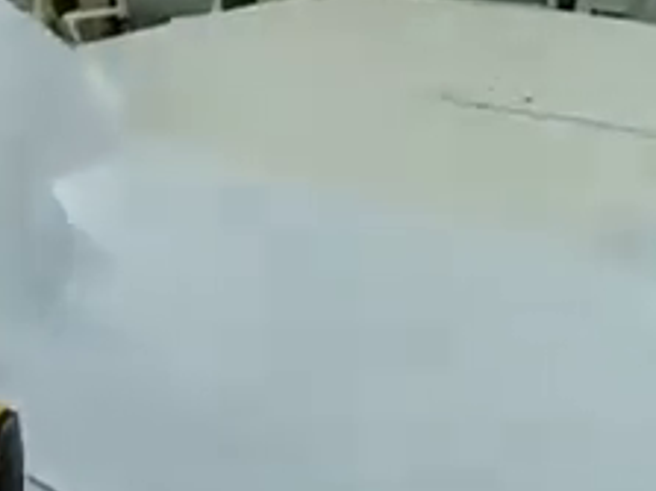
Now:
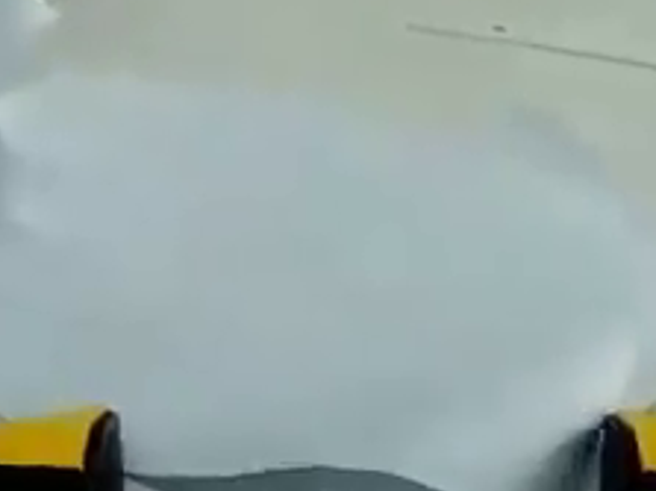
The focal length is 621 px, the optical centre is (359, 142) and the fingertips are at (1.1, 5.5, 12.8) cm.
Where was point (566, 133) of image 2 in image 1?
[605, 210]
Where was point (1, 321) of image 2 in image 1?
[84, 412]
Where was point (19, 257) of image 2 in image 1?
[95, 346]
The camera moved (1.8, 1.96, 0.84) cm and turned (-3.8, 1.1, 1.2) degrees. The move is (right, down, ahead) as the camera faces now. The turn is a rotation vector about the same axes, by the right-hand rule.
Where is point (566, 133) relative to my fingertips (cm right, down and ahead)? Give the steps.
Same point in image 1: (605, 210)
Lens distortion: too large to triangulate
Depth by eye: about 27.6 cm
Right of the camera: about 9.6 cm
Down from the camera: about -0.4 cm
From the fingertips = (right, down, depth) - fingertips = (9.6, -0.4, 27.6) - (1.1, 5.5, 12.8) = (8.5, -5.9, 14.8) cm
Between the fingers? no
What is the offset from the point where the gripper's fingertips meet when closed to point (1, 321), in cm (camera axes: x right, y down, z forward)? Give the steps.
Same point in image 1: (84, 412)
Lens distortion: too large to triangulate
Depth by eye: about 14.9 cm
Right of the camera: about -10.1 cm
Down from the camera: about 5.1 cm
From the fingertips = (right, down, depth) - fingertips = (-10.1, 5.1, 14.9) - (1.1, 5.5, 12.8) = (-11.2, -0.4, 2.1) cm
Between the fingers? no
